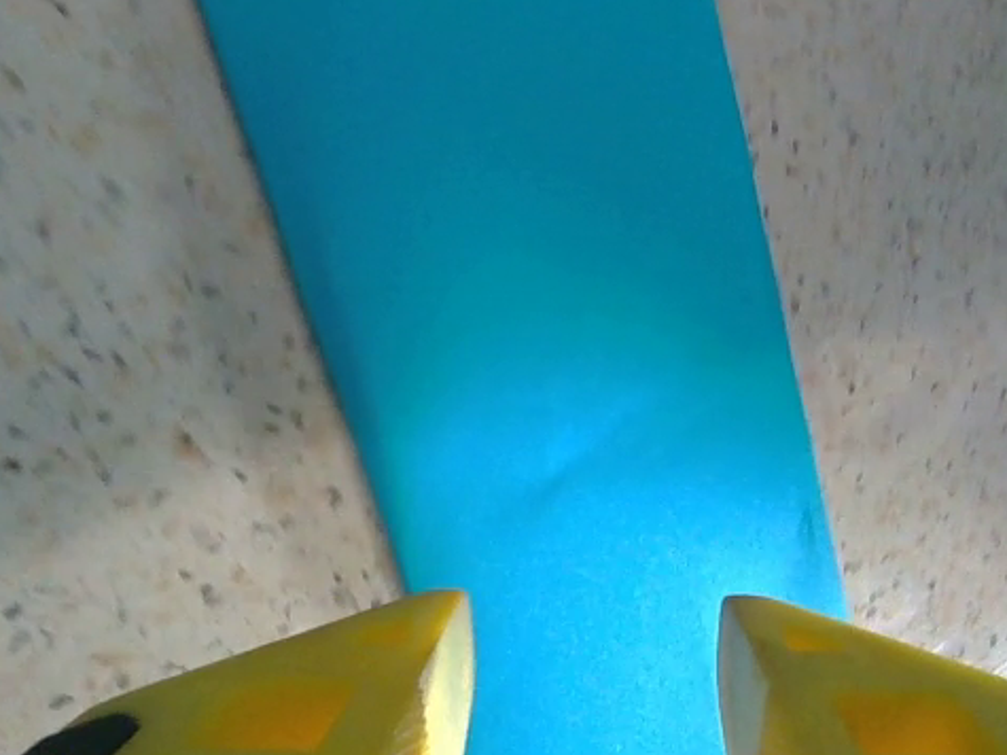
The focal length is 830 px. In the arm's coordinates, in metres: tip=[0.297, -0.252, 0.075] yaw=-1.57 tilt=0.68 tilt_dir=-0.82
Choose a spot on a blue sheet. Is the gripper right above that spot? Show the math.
Blue sheet: pixel (471, 51)
Spot straight below the gripper: (415, 518)
Error right in the picture ≈ 0.010 m
Error up in the picture ≈ 0.083 m
Picture right, in the arm's axes = (cos(yaw), sin(yaw)) = (cos(-1.57), sin(-1.57)) = (0.001, -1.000)
Picture up, in the arm's axes = (-sin(yaw), cos(yaw)) = (1.000, 0.001)
Move = error right × picture right + error up × picture up = 0.010 × (0.001, -1.000) + 0.083 × (1.000, 0.001) = (0.083, -0.010) m
Target = tip + move = (0.297, -0.252) + (0.083, -0.010) = (0.380, -0.262) m
Length of the move = √(0.083² + (-0.010)²) = 0.084 m
Lined up (within 0.02 m)? 0.084 ≥ 0.02, so no
